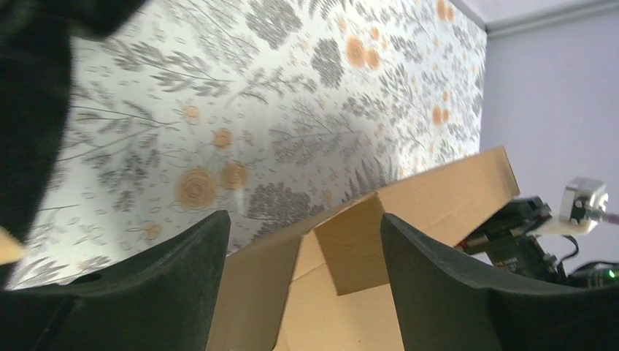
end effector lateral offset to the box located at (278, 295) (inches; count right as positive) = -0.6
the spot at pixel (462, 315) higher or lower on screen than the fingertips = lower
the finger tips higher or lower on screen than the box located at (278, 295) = higher
